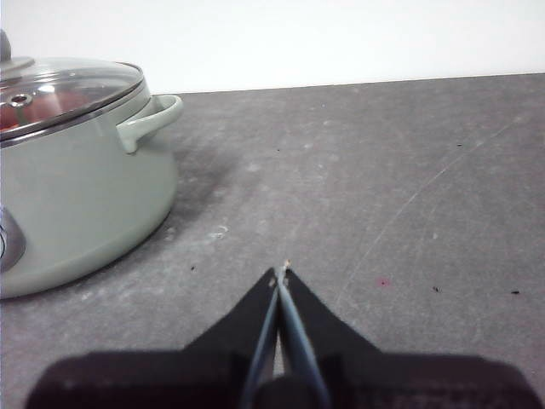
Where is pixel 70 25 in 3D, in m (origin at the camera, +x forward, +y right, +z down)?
(0.783, -0.425, -0.361)

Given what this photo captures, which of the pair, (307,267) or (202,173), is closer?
(307,267)

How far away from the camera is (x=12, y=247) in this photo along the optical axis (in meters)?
0.27

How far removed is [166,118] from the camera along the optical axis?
12.22 inches

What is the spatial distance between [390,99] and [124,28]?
536 mm

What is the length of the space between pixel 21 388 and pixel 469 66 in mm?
764

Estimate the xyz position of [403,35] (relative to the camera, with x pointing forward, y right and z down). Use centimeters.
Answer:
(68.0, 21.8, -29.6)

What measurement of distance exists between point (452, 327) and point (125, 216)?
0.26 m

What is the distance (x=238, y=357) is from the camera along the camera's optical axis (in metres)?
0.06

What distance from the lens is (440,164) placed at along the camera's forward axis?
1.426 ft

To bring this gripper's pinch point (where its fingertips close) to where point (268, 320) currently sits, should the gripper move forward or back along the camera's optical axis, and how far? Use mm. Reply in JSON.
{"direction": "back", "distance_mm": 35}

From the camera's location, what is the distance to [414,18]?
2.173 ft

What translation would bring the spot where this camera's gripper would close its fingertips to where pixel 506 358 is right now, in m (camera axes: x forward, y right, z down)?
(0.096, 0.136, 0.067)

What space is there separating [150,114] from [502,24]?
2.014 feet

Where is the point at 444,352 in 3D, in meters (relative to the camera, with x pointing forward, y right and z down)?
(0.238, 0.102, 0.092)

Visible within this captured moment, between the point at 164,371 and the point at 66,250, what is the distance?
27.9 cm

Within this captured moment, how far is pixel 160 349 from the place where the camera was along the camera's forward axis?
0.864ft

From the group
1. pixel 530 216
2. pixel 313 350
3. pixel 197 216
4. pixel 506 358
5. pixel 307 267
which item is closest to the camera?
pixel 313 350

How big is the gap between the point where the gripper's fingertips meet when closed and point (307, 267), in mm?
185

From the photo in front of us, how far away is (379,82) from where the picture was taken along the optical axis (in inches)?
28.64

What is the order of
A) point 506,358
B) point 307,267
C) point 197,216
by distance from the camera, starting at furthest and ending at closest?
point 197,216 → point 307,267 → point 506,358

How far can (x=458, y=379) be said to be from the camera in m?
0.05

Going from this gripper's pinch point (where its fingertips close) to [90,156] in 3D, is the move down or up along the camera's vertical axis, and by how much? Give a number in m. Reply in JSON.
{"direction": "up", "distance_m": 0.061}

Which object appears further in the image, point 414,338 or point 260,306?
point 414,338

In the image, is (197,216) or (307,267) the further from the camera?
(197,216)

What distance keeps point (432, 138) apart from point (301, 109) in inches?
9.14

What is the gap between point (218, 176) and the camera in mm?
472
